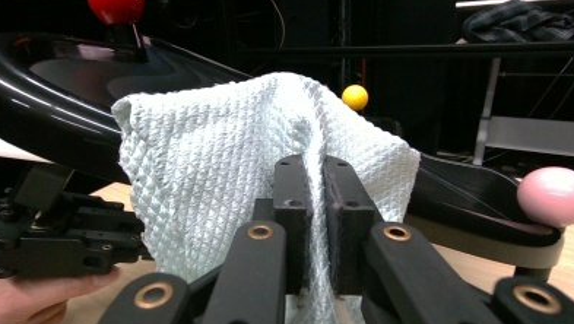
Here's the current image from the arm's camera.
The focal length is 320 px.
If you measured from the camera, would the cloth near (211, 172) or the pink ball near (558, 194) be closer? cloth
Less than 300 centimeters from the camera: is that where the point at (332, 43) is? yes
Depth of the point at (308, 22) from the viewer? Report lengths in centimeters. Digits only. 127.8
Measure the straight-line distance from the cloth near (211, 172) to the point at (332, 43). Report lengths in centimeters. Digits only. 180.9
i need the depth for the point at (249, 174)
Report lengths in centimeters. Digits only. 10.3
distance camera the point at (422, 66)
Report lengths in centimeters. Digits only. 137.0
